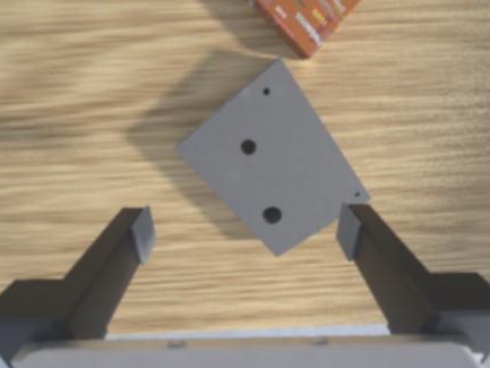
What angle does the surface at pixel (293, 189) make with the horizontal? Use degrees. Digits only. 0
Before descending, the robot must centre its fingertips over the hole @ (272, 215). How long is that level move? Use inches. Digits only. 2
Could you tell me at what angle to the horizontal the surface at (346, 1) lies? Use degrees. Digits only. 0
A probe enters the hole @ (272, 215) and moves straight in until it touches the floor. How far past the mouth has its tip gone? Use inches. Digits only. 1
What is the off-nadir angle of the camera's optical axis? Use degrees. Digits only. 24
